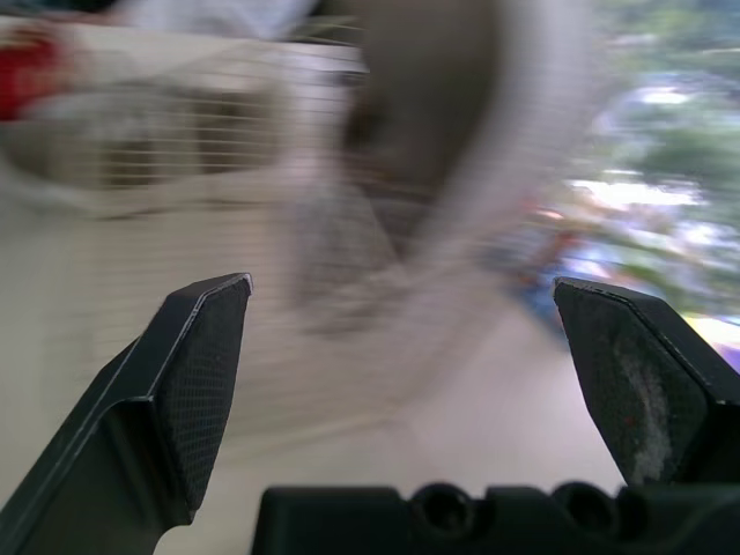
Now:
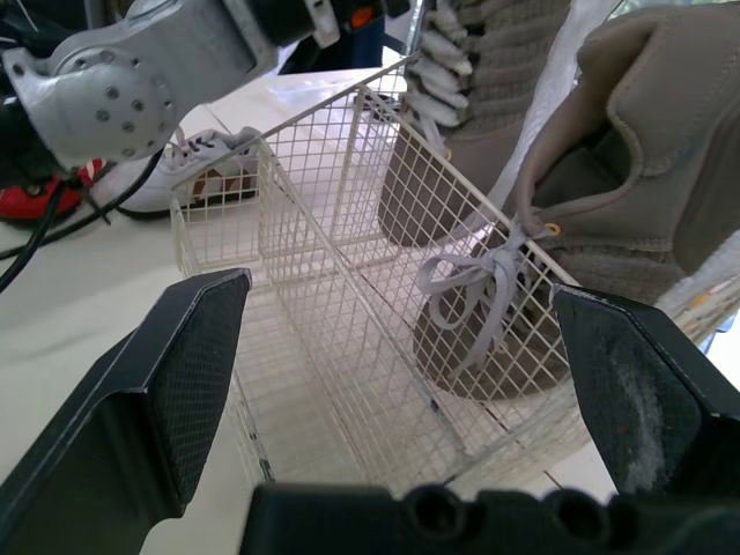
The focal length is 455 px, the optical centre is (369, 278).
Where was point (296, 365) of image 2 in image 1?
hidden
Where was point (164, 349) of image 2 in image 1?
on the gripper
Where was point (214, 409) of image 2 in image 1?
on the gripper
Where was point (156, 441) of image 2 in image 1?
on the gripper
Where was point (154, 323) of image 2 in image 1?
on the gripper
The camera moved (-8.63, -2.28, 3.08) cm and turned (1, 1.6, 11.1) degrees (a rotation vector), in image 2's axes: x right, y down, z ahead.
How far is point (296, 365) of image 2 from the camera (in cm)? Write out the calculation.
In image 1: hidden, so can't triangulate
Depth by eye ≈ 31.8 cm
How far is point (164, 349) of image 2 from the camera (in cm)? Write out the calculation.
In image 1: it moves with the camera, so can't triangulate
Depth by eye ≈ 6.4 cm
